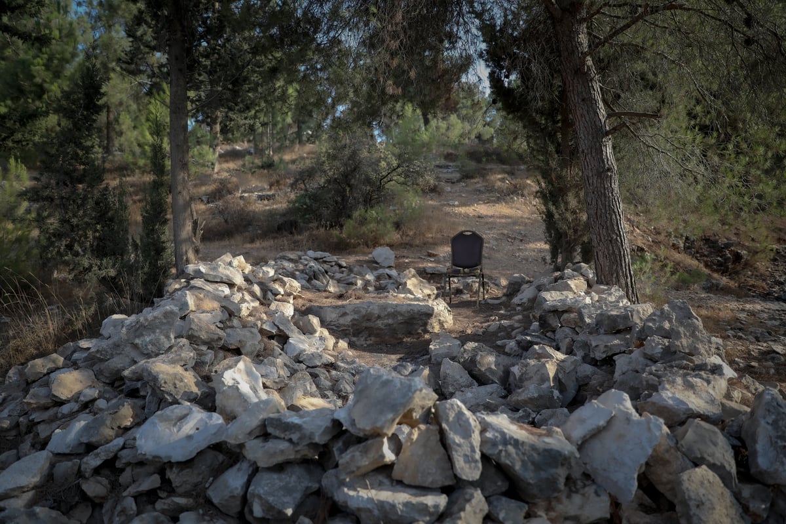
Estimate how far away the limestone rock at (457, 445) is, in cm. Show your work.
Endpoints: (450, 398), (477, 480)
Actual size ~ 42.3 cm
Size in pixels = sqrt((477 - 450)**2 + (480 - 398)**2) = 86 px
Focal length ~ 550 px
Depth = focal length * actual size / size in pixels = 550 * 42.3 / 86 = 270.5 cm
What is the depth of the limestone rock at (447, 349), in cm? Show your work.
Endpoints: (428, 347), (461, 347)
Actual size ~ 29.6 cm
Size in pixels = 461 - 428 = 33 px
Depth = focal length * actual size / size in pixels = 550 * 29.6 / 33 = 493.3 cm
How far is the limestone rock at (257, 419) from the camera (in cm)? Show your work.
Endpoints: (228, 443), (280, 398)
Actual size ~ 38.3 cm
Size in pixels = sqrt((280 - 228)**2 + (443 - 398)**2) = 69 px
Depth = focal length * actual size / size in pixels = 550 * 38.3 / 69 = 305.3 cm
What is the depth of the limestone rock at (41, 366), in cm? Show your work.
Endpoints: (24, 377), (63, 357)
Actual size ~ 36.0 cm
Size in pixels = sqrt((63 - 24)**2 + (377 - 357)**2) = 44 px
Depth = focal length * actual size / size in pixels = 550 * 36.0 / 44 = 450.0 cm
